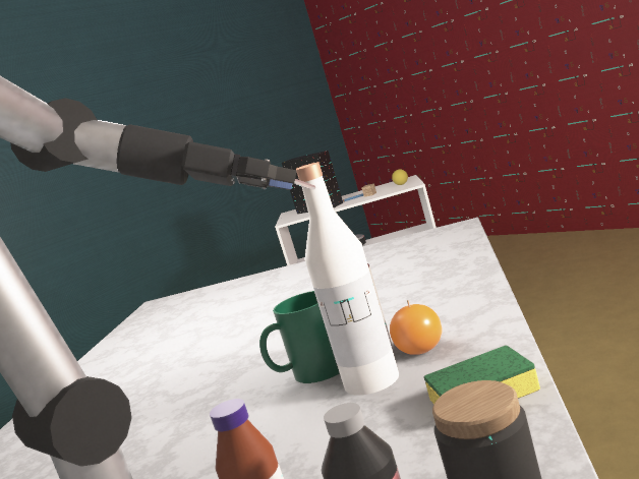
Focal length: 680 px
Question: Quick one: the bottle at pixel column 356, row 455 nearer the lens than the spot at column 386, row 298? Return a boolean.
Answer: true

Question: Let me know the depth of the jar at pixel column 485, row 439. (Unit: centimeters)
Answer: 52.5

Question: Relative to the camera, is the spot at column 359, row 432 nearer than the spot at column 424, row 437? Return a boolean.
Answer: true

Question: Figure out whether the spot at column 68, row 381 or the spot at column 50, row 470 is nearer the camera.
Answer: spot at column 68, row 381

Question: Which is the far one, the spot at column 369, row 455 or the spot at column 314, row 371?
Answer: spot at column 314, row 371

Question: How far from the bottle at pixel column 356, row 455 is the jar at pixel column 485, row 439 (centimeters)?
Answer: 10.1

